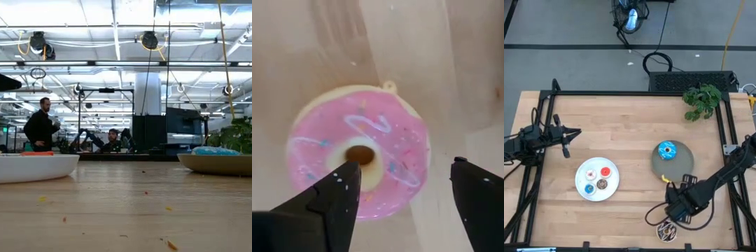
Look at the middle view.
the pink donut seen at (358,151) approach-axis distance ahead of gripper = 2.1 centimetres
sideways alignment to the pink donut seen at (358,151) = Left: 2.5 centimetres
